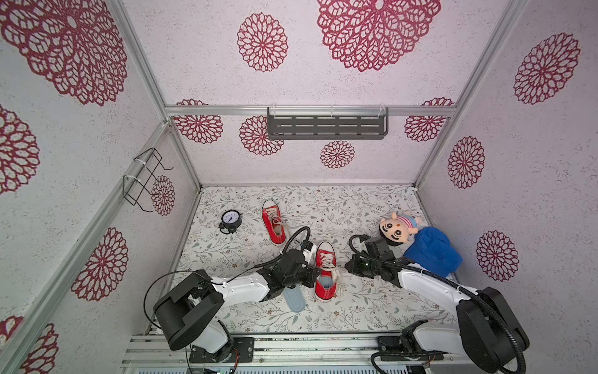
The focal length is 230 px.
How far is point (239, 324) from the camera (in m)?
0.81
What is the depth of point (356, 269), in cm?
79.0
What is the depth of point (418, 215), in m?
1.12
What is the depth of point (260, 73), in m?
0.85
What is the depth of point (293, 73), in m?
0.86
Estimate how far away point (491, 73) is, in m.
0.81
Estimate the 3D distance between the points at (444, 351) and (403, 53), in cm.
91.8
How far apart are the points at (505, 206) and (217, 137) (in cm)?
114.1
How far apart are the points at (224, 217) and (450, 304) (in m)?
0.89
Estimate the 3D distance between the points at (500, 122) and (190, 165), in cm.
127.2
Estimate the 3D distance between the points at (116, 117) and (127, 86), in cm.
12.2
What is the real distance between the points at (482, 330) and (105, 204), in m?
0.95
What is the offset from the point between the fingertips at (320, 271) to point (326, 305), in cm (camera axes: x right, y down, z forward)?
2.3, 12.1, -0.6
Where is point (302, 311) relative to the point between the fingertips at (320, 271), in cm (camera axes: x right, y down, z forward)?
-6.5, 13.4, -2.2
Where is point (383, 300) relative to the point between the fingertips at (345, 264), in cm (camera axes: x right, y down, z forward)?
13.4, 12.6, -3.6
